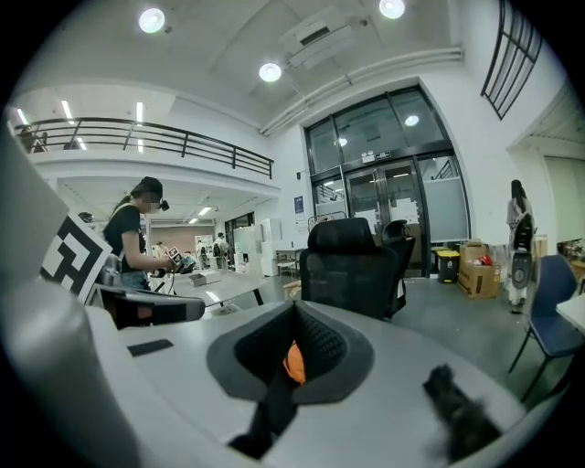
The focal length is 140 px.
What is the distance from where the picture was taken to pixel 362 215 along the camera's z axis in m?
2.98

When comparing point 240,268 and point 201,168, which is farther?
point 240,268

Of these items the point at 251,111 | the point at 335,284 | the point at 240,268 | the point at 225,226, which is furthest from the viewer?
the point at 225,226

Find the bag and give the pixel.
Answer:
(294, 365)

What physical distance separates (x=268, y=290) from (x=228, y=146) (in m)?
3.77

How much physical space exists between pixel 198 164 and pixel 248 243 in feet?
9.67

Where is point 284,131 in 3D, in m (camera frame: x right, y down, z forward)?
(-0.338, -3.447, 3.935)

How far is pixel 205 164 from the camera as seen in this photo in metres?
2.45

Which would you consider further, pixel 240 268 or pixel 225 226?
pixel 225 226

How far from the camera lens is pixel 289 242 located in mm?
4021

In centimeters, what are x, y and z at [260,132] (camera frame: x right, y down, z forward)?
(-118.1, -349.1, 396.6)

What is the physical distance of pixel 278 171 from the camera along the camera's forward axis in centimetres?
418.0

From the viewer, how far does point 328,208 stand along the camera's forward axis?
3.50 meters

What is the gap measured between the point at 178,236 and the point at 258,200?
4.18 metres

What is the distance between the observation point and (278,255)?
393.7cm

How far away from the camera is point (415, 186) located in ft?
7.26

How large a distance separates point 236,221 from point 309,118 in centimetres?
489.4

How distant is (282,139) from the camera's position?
400.0 centimetres
